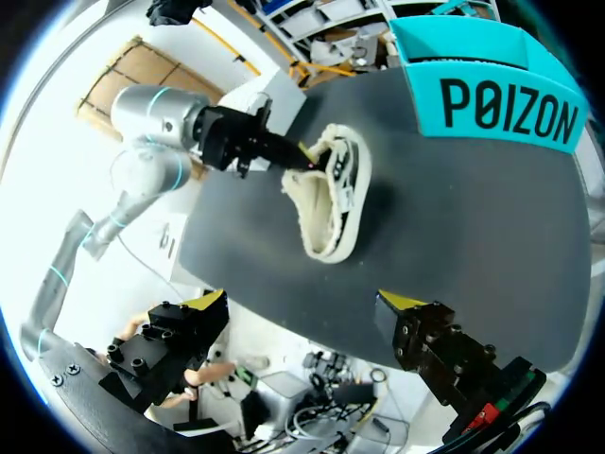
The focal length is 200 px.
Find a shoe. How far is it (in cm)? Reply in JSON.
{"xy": [322, 189], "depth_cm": 32.3}
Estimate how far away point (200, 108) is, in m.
0.231
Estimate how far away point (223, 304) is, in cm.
9.9
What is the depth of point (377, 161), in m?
0.337
